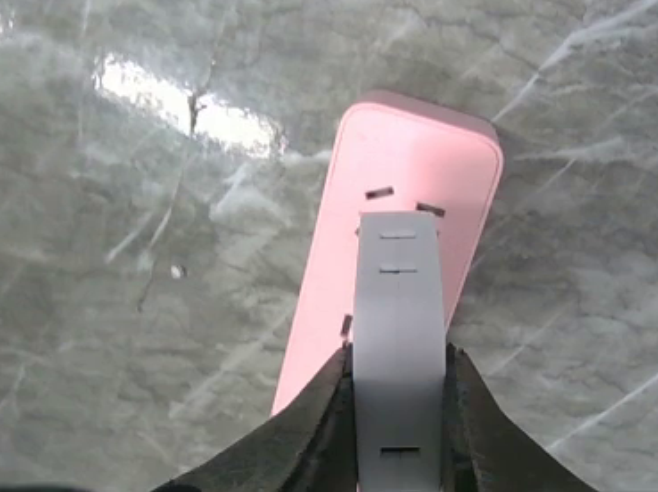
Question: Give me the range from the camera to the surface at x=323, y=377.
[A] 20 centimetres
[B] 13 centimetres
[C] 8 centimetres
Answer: B

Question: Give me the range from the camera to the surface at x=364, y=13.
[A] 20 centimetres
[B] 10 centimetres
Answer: A

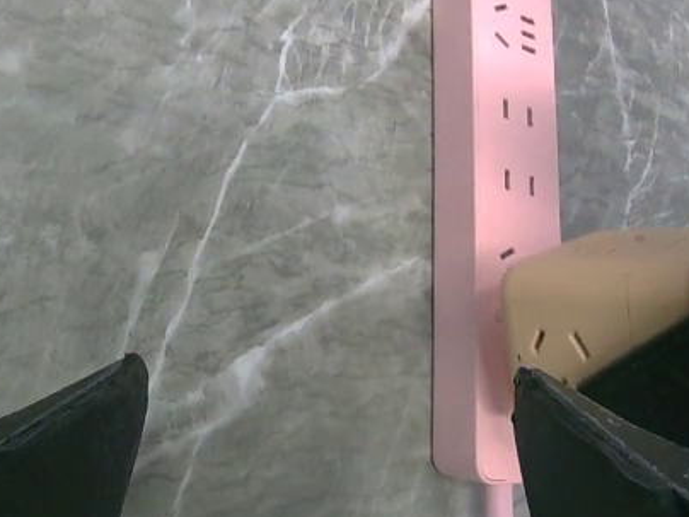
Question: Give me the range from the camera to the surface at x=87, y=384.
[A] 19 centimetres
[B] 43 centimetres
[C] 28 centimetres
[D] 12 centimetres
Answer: D

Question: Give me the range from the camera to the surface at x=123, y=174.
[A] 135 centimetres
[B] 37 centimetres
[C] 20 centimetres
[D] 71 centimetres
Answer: C

